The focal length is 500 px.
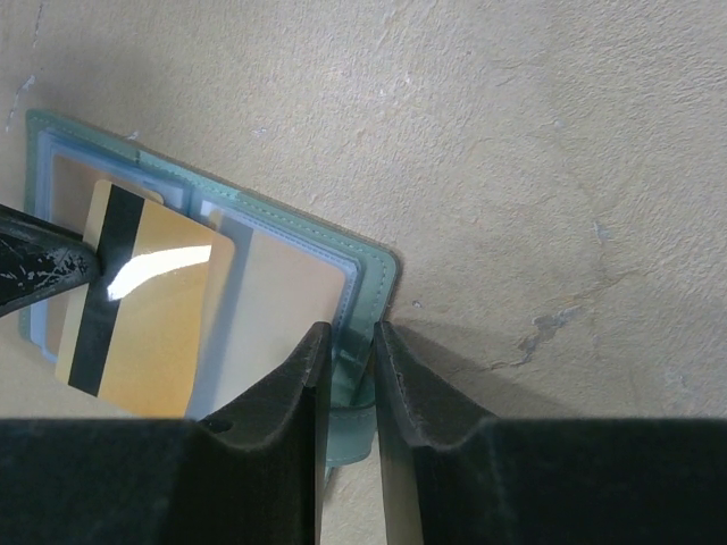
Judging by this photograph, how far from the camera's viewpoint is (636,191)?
0.12 metres

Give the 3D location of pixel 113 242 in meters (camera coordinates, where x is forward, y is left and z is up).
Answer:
(0.177, 0.091, 0.011)

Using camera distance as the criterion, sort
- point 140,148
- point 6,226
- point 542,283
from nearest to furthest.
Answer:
point 542,283 → point 6,226 → point 140,148

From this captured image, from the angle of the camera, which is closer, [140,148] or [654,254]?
[654,254]

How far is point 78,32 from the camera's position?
17.2 centimetres

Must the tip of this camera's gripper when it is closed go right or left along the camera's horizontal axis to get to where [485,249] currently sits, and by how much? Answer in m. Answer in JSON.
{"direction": "right", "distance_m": 0.037}

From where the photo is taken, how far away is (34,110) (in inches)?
7.49

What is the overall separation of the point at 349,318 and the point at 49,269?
0.10m

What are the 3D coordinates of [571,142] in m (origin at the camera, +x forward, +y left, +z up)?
(0.119, -0.050, 0.031)

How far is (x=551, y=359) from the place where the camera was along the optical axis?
0.13 meters

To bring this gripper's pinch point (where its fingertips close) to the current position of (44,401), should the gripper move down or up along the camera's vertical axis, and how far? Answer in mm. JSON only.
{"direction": "down", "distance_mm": 46}

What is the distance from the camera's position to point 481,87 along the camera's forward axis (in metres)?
0.12

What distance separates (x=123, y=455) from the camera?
0.03 metres

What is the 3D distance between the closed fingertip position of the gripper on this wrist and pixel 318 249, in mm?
27

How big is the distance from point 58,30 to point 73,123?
0.105ft

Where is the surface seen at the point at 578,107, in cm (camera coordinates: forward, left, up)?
(11.7, -5.1, 3.9)

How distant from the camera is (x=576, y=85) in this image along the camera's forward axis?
0.12m

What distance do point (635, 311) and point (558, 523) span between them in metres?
0.11

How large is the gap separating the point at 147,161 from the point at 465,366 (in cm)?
12.8

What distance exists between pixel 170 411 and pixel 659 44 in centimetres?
19.0

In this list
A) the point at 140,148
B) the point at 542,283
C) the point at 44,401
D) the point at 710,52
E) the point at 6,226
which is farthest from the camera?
the point at 44,401

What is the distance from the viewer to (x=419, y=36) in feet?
0.42

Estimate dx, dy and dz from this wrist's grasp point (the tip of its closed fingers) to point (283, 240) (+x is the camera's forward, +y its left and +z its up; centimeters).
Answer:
(0.7, 2.2, 2.8)

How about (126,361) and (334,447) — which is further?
(126,361)

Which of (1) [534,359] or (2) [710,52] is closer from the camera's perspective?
(2) [710,52]

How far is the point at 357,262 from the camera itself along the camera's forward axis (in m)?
0.15
